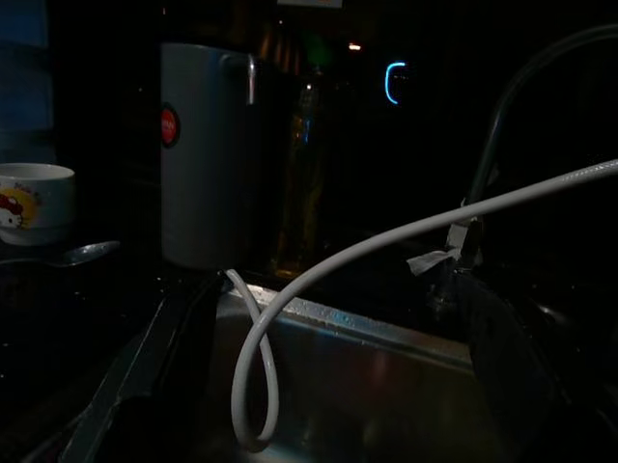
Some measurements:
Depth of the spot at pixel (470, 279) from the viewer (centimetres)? About 9.5 cm.
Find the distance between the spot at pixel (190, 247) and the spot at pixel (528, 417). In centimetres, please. 42.0 cm or so.
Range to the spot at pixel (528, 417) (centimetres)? It's roughly 6.9 cm from the lens.
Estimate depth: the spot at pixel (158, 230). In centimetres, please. About 54.9 cm from the camera.
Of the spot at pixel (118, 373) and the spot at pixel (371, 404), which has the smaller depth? The spot at pixel (118, 373) is in front.
